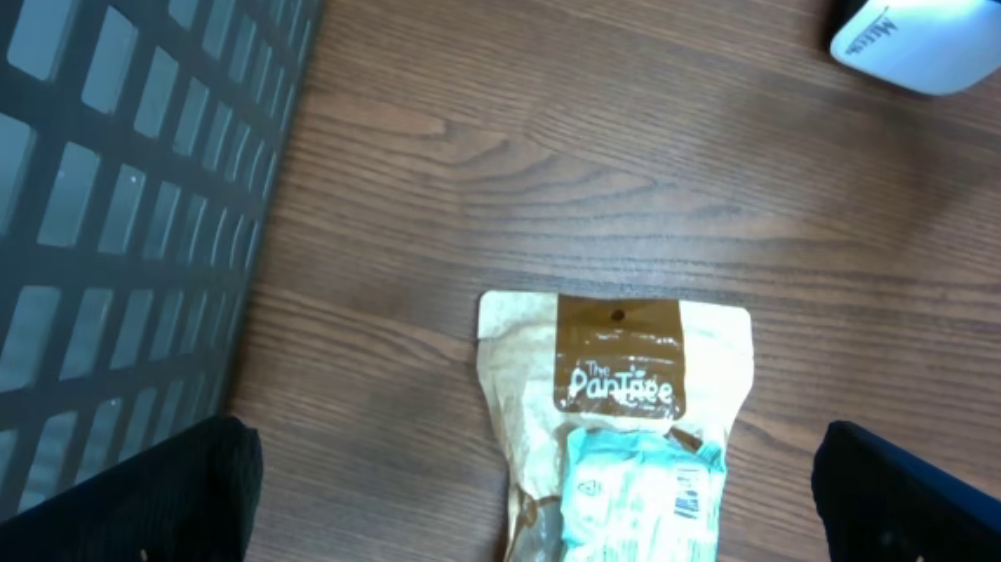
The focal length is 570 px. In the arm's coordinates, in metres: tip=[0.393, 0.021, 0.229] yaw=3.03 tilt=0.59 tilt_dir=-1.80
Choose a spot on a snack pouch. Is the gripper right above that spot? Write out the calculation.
Snack pouch: pixel (615, 378)
Spot straight below the gripper: (493, 362)
Error right in the picture: about 0.063 m
Error up in the picture: about -0.007 m
Picture right, in the arm's axes = (cos(yaw), sin(yaw)) = (cos(3.03), sin(3.03)) = (-0.994, 0.111)
Picture up, in the arm's axes = (-sin(yaw), cos(yaw)) = (-0.111, -0.994)
Move = error right * picture right + error up * picture up = 0.063 * (-0.994, 0.111) + (-0.007) * (-0.111, -0.994) = (-0.062, 0.014) m
Target = tip + move = (0.393, 0.021) + (-0.062, 0.014) = (0.331, 0.035) m
Length of the move = sqrt((-0.062)^2 + 0.014^2) = 0.064 m
Lined up (within 0.02 m)? 0.064 >= 0.02, so no
